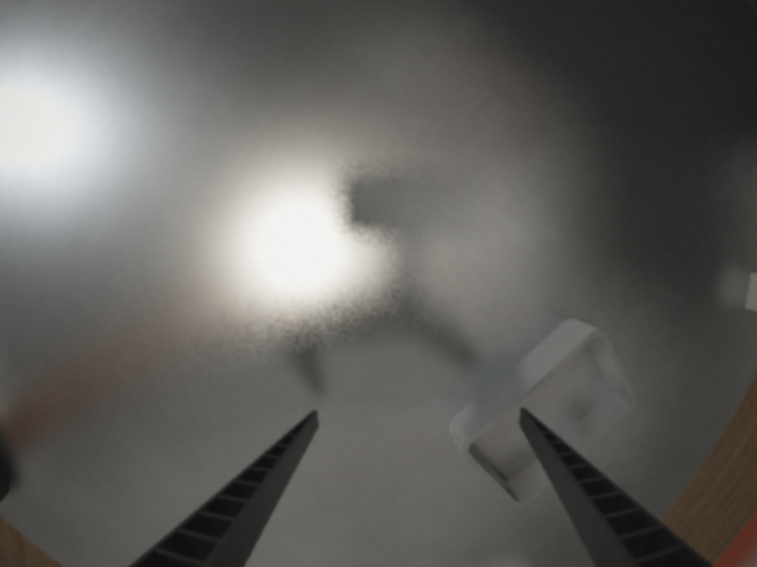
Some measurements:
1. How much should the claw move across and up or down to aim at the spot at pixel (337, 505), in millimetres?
51 mm to the left; 75 mm down
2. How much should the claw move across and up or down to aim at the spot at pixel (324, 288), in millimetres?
47 mm to the left; 63 mm up
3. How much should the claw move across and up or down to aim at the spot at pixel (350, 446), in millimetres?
39 mm to the left; 29 mm down
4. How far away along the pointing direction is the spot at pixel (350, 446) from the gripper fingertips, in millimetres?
about 23 mm
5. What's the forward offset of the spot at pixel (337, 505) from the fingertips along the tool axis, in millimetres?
about 25 mm
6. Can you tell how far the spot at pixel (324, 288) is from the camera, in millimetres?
about 179 mm
